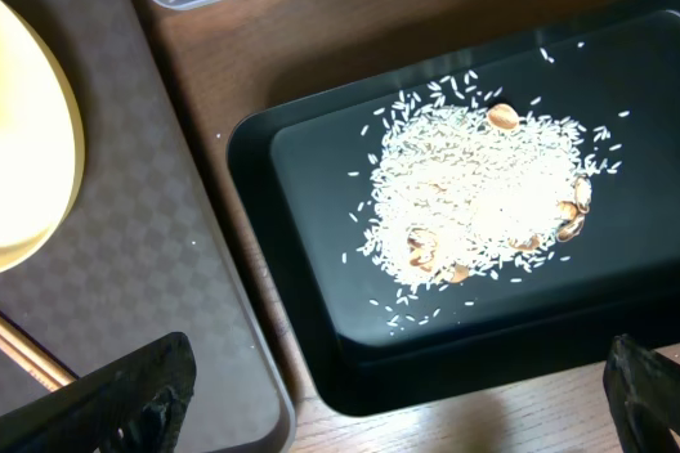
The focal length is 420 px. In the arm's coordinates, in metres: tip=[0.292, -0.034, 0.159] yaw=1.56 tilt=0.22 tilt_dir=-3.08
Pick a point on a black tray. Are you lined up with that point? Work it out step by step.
Black tray: pixel (674, 278)
Spot straight below the gripper: (399, 219)
Offset right in the image ≈ 0.174 m
Offset up in the image ≈ -0.036 m
Image right, in the arm's axes = (cos(yaw), sin(yaw)) = (cos(1.56), sin(1.56)) = (0.011, 1.000)
Image up, in the arm's axes = (-sin(yaw), cos(yaw)) = (-1.000, 0.011)
Move = offset right * image right + offset up * image up = 0.174 * (0.011, 1.000) + (-0.036) * (-1.000, 0.011) = (0.038, 0.174) m
New position = tip + move = (0.292, -0.034) + (0.038, 0.174) = (0.330, 0.140) m
Length of the move = sqrt(0.038^2 + 0.174^2) = 0.178 m
Lined up (within 0.02 m)? 0.178 >= 0.02, so no
